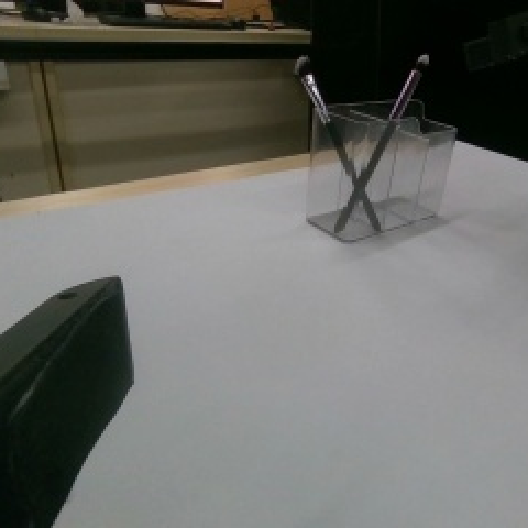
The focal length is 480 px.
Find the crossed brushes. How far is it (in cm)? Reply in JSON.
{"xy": [361, 177], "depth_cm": 37.8}
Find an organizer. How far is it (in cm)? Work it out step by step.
Pixel: (419, 166)
Edges: (376, 234), (385, 102)
Size in pixels = sqrt((385 - 376)^2 + (234 - 102)^2) = 132 px
Real size: about 12.5 cm
Distance from the camera = focal length * real size / size in pixels = 480 * 12.5 / 132 = 45.5 cm
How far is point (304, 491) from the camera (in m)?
0.20
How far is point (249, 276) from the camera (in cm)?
34.4
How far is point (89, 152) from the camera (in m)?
1.44
